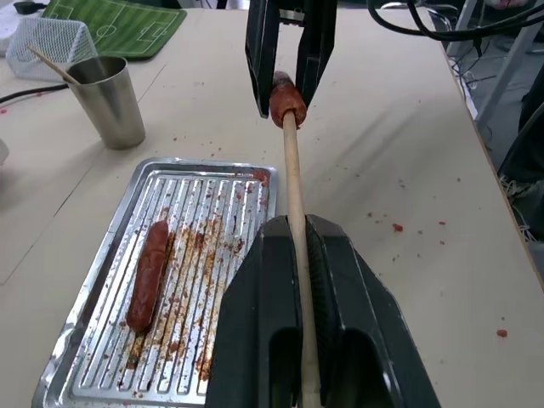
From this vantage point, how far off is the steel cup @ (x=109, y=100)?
It's roughly 0.339 m from the lens.
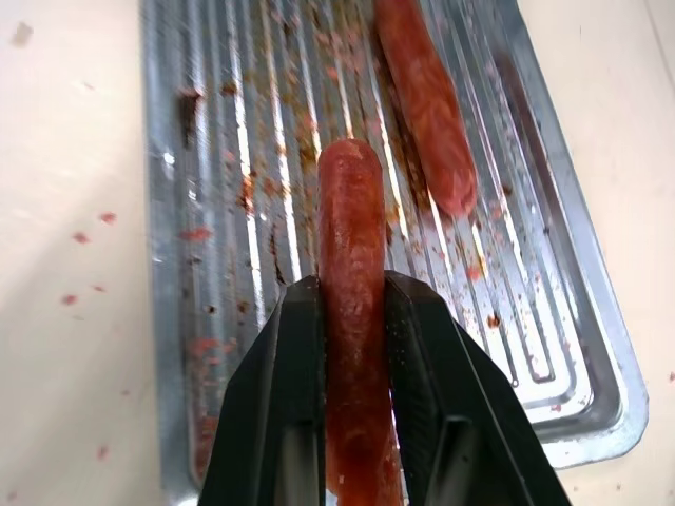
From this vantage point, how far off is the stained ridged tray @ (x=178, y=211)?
It's roughly 0.137 m from the lens.
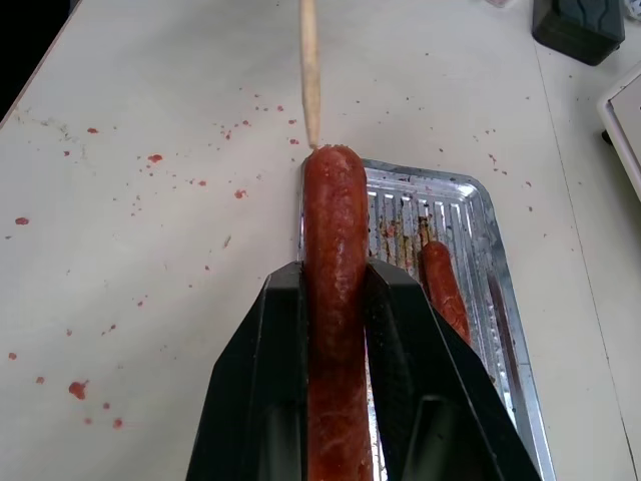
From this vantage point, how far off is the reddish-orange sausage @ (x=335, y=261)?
It's roughly 0.089 m from the lens.
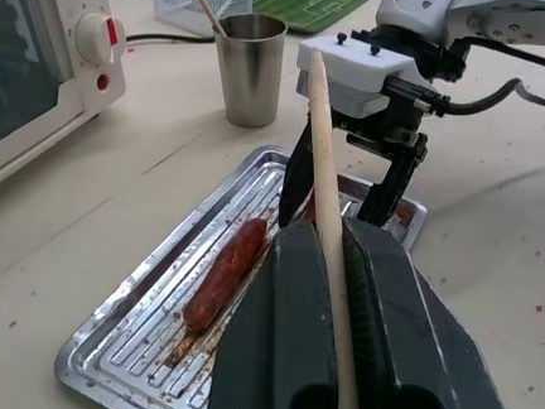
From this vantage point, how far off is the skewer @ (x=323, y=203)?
It's roughly 0.100 m from the lens.
